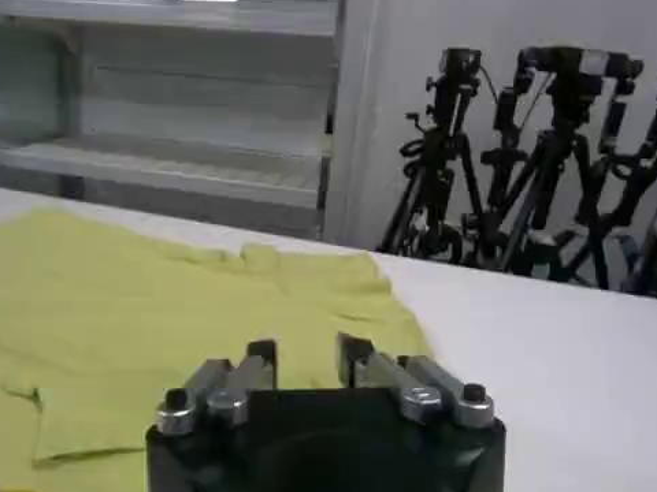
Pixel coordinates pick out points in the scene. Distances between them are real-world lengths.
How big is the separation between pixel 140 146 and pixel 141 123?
0.144 meters

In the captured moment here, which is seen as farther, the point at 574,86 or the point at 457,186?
the point at 457,186

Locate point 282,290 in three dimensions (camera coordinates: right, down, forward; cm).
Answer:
(-4.4, 4.2, 43.0)

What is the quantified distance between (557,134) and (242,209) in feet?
2.918

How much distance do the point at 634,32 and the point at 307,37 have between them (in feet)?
2.960

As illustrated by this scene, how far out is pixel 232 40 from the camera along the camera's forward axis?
1303 mm

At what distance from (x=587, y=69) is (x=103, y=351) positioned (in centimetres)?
109.4

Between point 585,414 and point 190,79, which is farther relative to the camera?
point 190,79

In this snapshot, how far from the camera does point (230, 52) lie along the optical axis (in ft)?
4.308

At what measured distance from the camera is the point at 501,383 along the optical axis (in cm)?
33.1

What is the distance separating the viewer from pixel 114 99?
55.52 inches

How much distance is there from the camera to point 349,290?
1.462ft

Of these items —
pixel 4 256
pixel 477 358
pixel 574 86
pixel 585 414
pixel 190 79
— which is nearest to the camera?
pixel 585 414

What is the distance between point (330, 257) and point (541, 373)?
245mm

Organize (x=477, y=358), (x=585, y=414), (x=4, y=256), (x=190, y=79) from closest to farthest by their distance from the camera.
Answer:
(x=585, y=414) < (x=477, y=358) < (x=4, y=256) < (x=190, y=79)

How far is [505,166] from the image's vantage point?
3.462 ft

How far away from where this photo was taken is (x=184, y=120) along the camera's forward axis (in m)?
1.400

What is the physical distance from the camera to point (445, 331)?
15.46 inches

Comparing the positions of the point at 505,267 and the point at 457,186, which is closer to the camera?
the point at 505,267

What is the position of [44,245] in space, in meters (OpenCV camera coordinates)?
(-0.305, -0.001, 0.465)

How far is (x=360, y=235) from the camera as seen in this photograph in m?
1.548

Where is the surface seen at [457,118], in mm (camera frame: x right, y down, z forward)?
(257, -255, 928)

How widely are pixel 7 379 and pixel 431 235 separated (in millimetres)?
886
